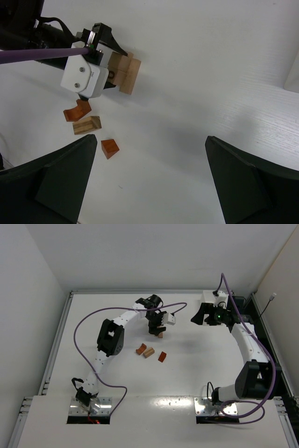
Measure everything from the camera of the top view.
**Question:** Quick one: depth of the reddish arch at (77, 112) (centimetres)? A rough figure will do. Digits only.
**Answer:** 45

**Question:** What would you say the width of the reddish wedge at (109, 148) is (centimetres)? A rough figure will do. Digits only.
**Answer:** 4

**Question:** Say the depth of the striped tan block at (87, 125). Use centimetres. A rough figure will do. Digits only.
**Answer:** 41

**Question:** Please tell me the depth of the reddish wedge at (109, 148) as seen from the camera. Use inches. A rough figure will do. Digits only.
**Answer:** 15

